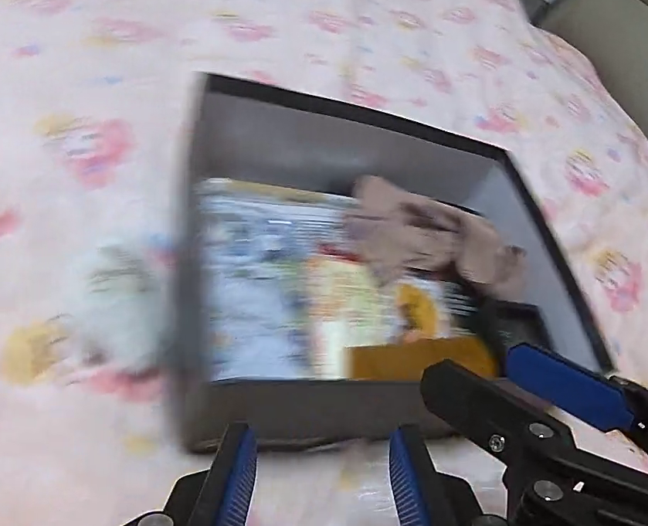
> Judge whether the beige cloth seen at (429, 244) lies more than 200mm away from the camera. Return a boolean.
True
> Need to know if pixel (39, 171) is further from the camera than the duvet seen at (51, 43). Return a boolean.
False
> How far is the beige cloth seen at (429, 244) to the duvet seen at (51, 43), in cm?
Approx. 46.1cm
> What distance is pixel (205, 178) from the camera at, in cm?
Approx. 36.0cm
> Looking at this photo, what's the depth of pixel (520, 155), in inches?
Approx. 25.6in
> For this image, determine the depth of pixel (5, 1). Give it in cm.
Approx. 45.9cm
